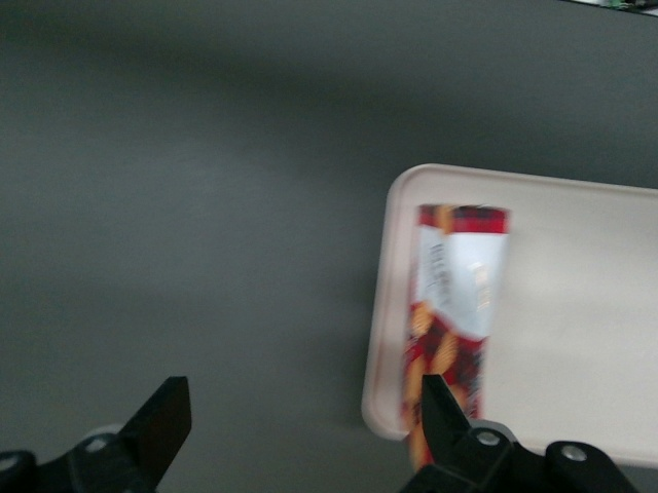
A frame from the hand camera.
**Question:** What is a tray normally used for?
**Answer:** A tray is normally used for holding or carrying things.

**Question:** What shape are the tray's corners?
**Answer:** The tray's corners are rounded.

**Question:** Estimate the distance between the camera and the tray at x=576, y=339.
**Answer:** Measured from the camera, the tray at x=576, y=339 is 38.7 cm away.

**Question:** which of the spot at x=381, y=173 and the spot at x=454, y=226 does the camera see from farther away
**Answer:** Ranking the spot at x=381, y=173 and the spot at x=454, y=226 by depth, the farther comes out as the spot at x=381, y=173.

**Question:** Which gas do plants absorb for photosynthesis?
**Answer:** Plants absorb carbon dioxide for photosynthesis.

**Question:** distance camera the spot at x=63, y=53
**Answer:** The spot at x=63, y=53 lies at roughly 37.3 cm from the camera.

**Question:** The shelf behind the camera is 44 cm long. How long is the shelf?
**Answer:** The shelf is 44 cm long.

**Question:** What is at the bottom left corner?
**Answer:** It is a black gripper finger with screws.

